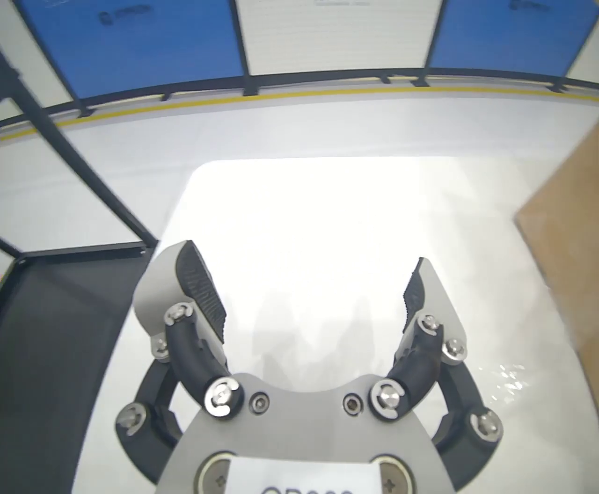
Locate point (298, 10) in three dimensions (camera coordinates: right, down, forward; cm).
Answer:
(-5.7, -164.2, 144.3)

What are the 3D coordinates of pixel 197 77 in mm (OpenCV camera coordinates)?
(-869, -1359, 1715)

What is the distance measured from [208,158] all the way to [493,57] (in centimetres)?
247.2

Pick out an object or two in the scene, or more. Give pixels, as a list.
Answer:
- box wall (566, 242)

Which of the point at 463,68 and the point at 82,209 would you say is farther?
the point at 463,68

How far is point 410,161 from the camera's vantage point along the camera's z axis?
0.296m

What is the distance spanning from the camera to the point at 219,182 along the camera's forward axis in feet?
0.924

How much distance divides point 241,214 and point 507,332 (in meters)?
0.269

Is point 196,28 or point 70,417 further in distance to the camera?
point 196,28

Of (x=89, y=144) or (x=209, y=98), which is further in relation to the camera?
(x=209, y=98)

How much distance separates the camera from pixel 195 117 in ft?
5.335

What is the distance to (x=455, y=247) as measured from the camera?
0.218 metres

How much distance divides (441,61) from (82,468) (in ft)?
8.777

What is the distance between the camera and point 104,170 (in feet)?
4.265

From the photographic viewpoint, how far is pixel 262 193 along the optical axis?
0.879 feet

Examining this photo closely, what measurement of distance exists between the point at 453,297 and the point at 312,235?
13.9 cm

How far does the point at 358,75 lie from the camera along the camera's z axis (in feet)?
5.956

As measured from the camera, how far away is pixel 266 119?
1574 mm
